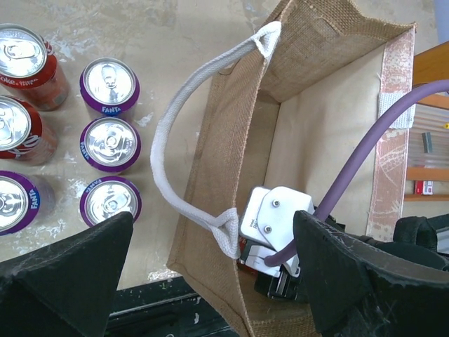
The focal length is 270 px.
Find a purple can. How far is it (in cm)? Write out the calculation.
Location: (109, 196)
Endpoints: (80, 203), (139, 196)
Size in pixels = sqrt((139 - 80)**2 + (203 - 196)**2) = 59 px
Actual size ~ 6.1 cm
Distance = focal length * actual size / size in pixels = 270 * 6.1 / 59 = 27.9 cm
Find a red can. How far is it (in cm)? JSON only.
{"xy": [29, 142], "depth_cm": 27.3}
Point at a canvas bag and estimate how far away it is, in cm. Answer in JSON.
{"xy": [326, 34], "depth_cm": 29.5}
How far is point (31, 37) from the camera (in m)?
0.274
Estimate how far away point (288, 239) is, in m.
0.195
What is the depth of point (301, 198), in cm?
20.0
